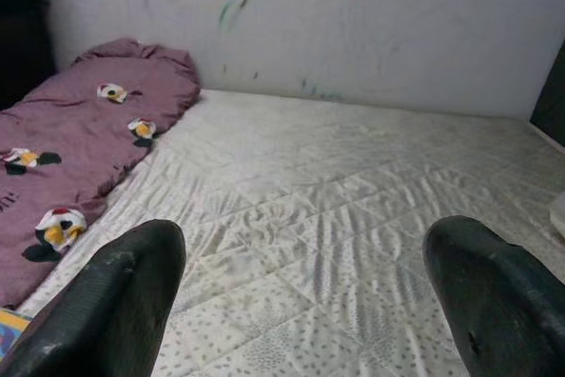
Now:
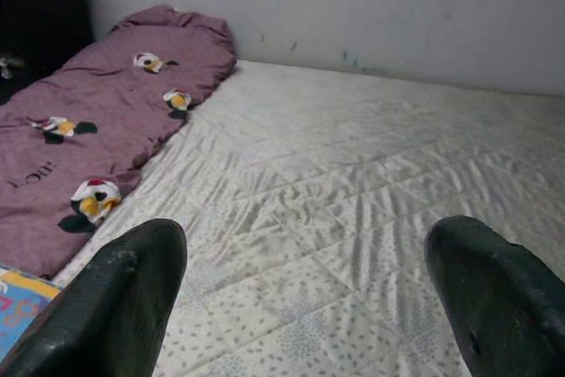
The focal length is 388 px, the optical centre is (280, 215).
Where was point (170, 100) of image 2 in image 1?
[135, 129]
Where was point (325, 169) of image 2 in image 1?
[287, 191]
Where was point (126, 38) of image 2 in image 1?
[89, 69]
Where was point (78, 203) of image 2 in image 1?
[43, 232]
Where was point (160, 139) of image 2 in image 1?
[125, 167]
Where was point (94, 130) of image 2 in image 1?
[58, 160]
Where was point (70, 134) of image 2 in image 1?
[33, 165]
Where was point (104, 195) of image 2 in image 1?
[69, 224]
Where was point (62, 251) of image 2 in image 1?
[26, 281]
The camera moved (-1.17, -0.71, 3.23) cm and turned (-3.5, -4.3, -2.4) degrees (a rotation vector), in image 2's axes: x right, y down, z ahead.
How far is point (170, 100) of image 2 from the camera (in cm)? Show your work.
Match in image 1: (135, 129)
Lens distortion: small
Corrected for the turn = (135, 129) rotated by (3.5, 4.3, 2.4) degrees = (169, 101)
Shift in x = 169 − 170 = -1 px, too small to triangulate
Depth by eye ≈ 98.5 cm
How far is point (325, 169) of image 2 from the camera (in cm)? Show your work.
Match in image 1: (287, 191)
Lens distortion: small
Corrected for the turn = (287, 191) rotated by (3.5, 4.3, 2.4) degrees = (318, 168)
Shift in x = 318 − 325 = -7 px, too small to triangulate
Depth by eye ≈ 82.5 cm
